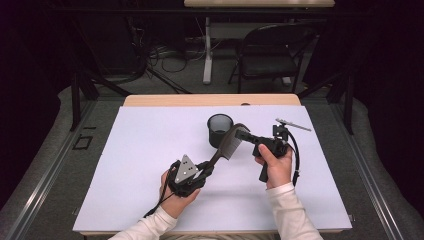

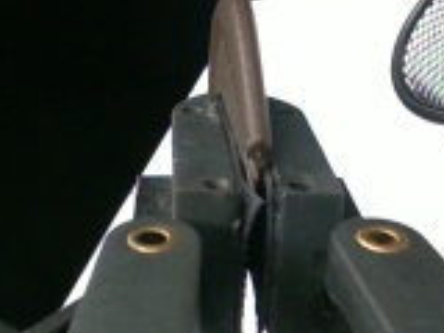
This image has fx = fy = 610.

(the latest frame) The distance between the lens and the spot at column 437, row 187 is 0.33 meters.
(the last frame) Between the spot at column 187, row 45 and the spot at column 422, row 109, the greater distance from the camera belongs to the spot at column 187, row 45.
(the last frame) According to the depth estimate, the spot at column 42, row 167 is 1.29 meters from the camera.
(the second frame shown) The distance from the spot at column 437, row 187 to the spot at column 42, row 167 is 1.09 meters.
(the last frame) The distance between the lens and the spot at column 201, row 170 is 0.09 meters.
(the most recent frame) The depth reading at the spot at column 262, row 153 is 0.09 meters.
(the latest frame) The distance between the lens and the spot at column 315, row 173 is 0.09 meters.
